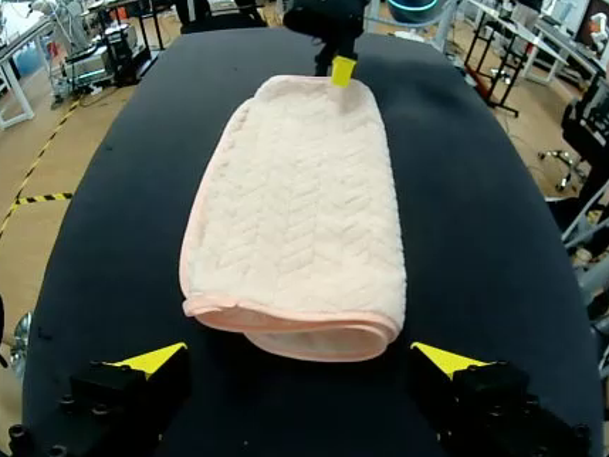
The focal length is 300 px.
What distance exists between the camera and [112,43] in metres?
1.543

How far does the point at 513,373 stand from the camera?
0.211 feet

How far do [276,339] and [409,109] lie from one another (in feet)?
1.309

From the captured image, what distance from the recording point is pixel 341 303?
7.85 inches

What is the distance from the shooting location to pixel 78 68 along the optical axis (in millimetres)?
1552

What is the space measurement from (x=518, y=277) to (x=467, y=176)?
0.500 ft

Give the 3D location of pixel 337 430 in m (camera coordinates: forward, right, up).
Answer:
(0.195, 0.027, -0.157)

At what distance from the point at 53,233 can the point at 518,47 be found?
3361 mm

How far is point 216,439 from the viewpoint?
0.604ft

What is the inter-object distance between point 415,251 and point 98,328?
1.051 ft

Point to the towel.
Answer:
(297, 216)

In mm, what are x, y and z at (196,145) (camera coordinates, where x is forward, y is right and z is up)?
(361, -138, 108)

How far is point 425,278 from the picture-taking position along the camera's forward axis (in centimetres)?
27.5

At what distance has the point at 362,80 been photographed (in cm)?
47.9

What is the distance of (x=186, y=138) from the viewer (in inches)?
14.52

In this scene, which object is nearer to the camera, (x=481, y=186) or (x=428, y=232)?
(x=428, y=232)

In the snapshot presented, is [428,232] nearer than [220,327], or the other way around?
[220,327]

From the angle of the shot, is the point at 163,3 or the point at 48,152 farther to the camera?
the point at 163,3
